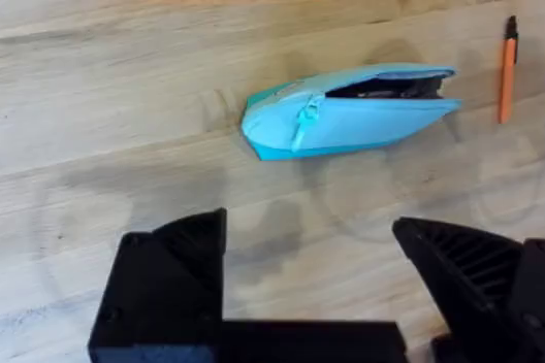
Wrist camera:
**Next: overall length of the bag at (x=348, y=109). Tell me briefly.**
About 219mm.

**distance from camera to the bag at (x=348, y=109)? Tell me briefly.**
Somewhere near 358mm.

